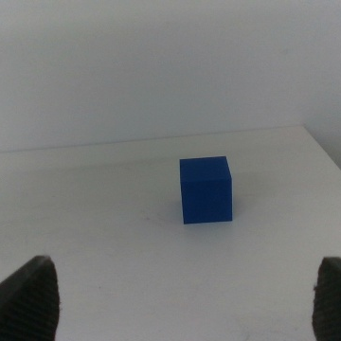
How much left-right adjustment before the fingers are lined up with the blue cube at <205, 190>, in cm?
right 3.3 cm

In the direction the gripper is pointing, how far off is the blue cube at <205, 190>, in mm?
approximately 298 mm

